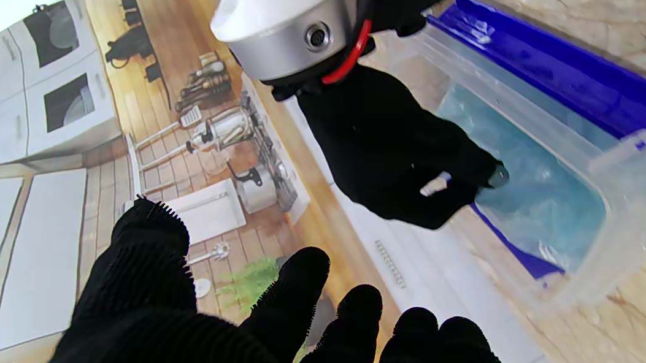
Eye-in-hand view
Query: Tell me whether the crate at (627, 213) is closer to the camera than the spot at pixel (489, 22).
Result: Yes.
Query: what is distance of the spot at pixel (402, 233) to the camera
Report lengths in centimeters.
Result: 50.3 cm.
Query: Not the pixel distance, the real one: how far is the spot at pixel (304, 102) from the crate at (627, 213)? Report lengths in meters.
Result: 0.158 m.
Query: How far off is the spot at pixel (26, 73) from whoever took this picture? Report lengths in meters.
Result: 0.824 m.
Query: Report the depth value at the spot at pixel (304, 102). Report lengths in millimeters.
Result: 198 mm.
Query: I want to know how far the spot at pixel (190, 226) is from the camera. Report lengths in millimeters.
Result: 560 mm.
